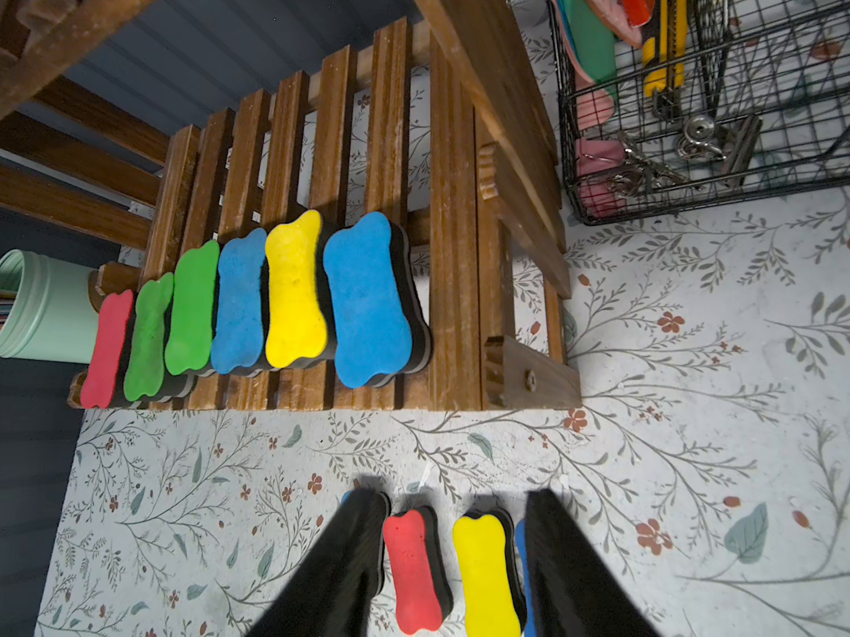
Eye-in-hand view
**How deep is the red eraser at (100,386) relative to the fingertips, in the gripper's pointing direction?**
Close to 12.6 cm.

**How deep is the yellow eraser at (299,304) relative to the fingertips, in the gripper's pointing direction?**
Close to 9.9 cm.

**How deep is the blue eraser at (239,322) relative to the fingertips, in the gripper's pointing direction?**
Close to 11.0 cm.

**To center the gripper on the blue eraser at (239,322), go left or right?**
Left for the blue eraser at (239,322).

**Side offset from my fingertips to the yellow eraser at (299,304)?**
Looks like 7.5 cm to the left.

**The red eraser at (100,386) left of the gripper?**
yep

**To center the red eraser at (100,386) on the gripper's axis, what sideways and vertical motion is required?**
It's 22.6 cm to the left and 7.1 cm down in the gripper's frame.

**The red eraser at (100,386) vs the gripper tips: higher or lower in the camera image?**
The red eraser at (100,386) is higher in the camera image.

